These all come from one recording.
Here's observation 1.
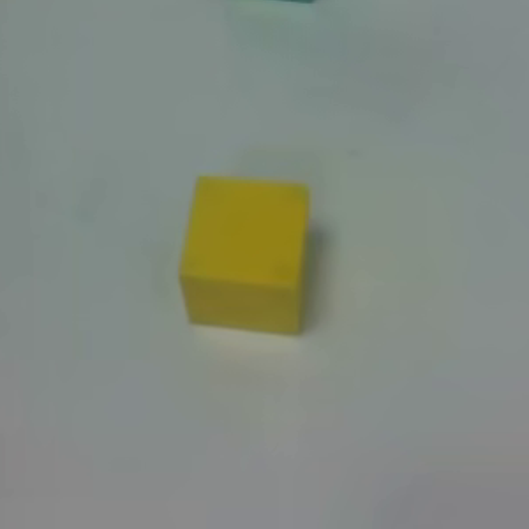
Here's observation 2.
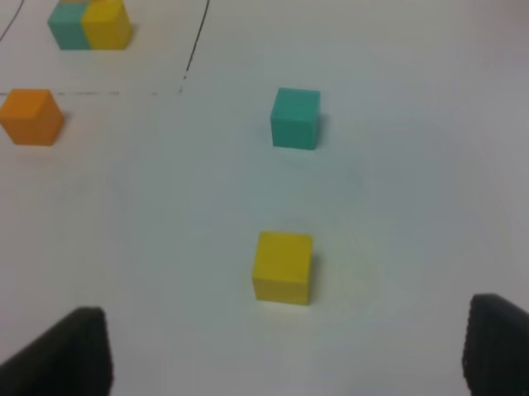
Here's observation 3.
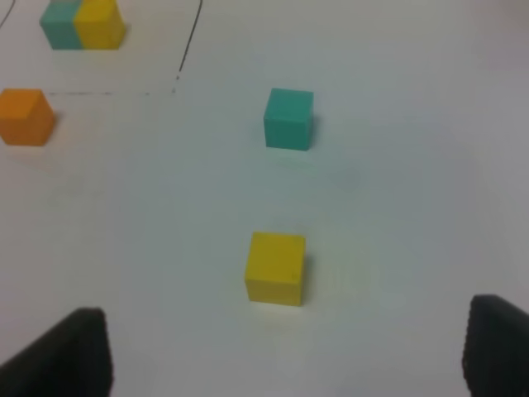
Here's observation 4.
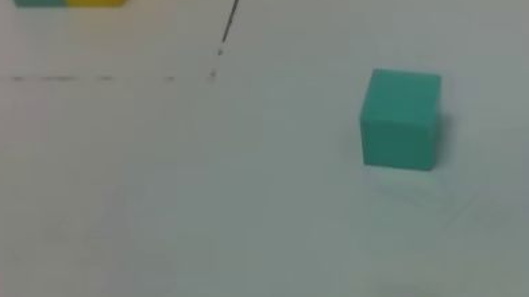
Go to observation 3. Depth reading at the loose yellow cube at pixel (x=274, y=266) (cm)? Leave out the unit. 32.0
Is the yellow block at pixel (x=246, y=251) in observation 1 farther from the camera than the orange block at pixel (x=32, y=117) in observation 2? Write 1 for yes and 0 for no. 0
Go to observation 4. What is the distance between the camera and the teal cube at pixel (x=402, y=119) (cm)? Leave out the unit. 40.5
